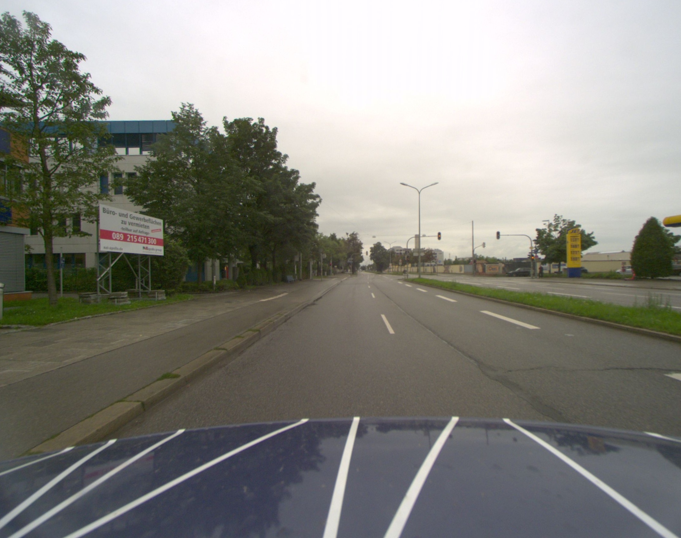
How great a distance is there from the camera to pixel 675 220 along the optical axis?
77.8 ft

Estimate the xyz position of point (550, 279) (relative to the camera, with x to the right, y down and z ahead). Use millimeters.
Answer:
(26621, 1310, 35218)

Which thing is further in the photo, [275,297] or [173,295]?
[275,297]

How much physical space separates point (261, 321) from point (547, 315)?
28.6 ft

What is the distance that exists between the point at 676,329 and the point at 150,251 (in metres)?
15.9

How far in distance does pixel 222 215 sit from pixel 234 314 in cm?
896

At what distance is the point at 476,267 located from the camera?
59.0 meters

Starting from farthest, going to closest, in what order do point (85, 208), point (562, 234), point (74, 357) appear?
1. point (562, 234)
2. point (85, 208)
3. point (74, 357)

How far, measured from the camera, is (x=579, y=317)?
7.36 metres

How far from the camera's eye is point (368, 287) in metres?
27.5

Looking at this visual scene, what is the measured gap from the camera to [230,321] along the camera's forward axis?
9321mm

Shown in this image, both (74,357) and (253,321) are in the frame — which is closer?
(74,357)

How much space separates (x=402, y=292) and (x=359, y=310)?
28.5ft

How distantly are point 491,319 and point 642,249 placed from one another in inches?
1052

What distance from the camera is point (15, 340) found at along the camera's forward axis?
6579 millimetres

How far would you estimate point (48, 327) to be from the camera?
7.59 metres

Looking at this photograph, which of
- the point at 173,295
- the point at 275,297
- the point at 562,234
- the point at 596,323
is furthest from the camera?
the point at 562,234

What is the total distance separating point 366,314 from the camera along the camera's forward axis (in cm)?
1092

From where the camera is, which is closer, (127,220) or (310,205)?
(127,220)

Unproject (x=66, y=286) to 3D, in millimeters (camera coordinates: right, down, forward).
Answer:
(-18311, 1209, 20786)

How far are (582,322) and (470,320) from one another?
9.24 ft

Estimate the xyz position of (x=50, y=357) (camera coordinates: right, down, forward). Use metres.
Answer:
(-5.13, 1.57, 5.52)

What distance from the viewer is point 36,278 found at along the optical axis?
68.8 feet
